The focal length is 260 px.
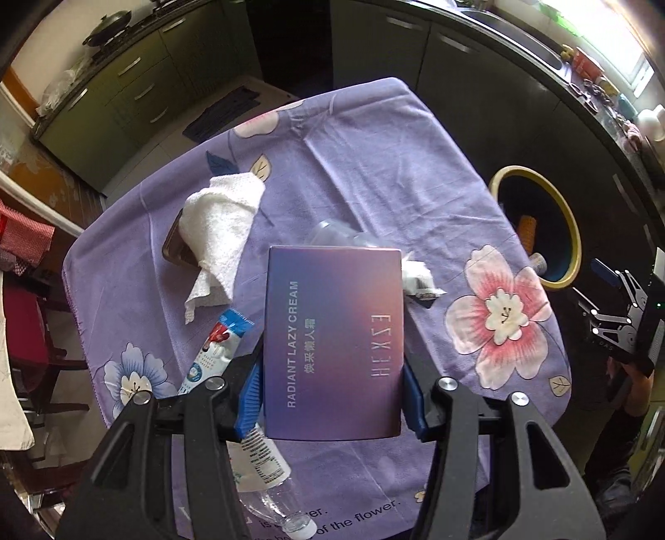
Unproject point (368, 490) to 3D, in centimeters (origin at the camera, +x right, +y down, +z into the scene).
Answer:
(4.0, 22.9, 19.4)

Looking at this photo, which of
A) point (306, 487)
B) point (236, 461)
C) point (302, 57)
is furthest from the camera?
point (302, 57)

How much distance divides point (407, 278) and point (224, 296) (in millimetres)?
179

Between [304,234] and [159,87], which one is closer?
[304,234]

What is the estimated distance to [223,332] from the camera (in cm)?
22.6

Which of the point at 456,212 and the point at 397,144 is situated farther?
the point at 397,144

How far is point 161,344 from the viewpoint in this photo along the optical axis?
24.3cm

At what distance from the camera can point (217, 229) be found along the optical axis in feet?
0.77

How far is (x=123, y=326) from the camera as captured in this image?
0.25 m

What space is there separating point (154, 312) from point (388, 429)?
290 millimetres

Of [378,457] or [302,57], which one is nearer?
[378,457]

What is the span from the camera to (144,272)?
0.873 ft

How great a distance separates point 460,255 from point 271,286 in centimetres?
23.8

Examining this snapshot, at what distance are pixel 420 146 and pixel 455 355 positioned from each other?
265mm

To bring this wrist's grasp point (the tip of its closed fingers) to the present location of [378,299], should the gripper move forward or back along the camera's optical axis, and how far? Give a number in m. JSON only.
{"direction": "back", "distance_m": 0.036}

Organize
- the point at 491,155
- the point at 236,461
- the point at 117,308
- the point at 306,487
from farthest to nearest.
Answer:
the point at 491,155, the point at 117,308, the point at 306,487, the point at 236,461

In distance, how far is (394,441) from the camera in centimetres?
21.1

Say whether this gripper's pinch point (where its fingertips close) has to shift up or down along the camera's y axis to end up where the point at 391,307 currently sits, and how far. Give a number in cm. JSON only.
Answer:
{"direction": "up", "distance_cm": 2.2}

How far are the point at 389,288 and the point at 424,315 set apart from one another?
0.548ft

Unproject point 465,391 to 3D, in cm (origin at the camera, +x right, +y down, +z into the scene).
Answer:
(4.3, 3.8, 6.7)

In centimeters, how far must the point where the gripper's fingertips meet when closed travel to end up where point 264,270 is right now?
15.3

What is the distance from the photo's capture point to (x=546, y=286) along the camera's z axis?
28.8 centimetres

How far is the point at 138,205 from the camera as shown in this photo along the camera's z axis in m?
0.28

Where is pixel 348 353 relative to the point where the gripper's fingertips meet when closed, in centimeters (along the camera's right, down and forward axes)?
(0.7, -0.6, -4.3)

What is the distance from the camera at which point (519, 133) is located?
0.50 m

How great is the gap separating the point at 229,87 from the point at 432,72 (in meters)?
1.42

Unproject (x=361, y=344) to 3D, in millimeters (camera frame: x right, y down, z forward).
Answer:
(11, 26, 89)
